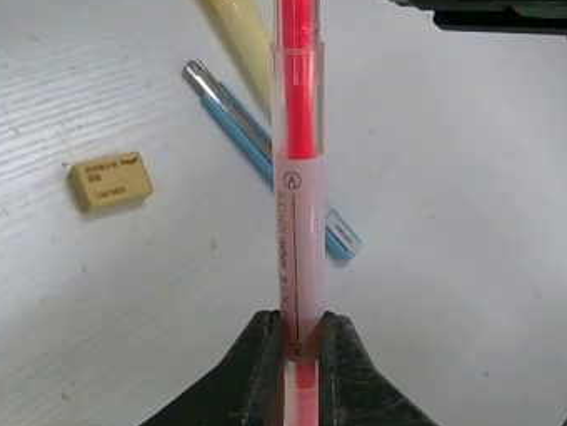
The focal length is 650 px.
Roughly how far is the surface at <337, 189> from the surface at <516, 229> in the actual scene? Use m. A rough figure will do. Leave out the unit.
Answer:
0.17
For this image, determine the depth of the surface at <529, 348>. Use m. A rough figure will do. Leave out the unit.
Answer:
0.46
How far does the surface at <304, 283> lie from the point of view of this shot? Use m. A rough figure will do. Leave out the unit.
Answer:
0.14
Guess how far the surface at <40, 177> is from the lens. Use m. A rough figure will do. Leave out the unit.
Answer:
0.31
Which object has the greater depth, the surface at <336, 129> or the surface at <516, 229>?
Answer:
surface at <516, 229>
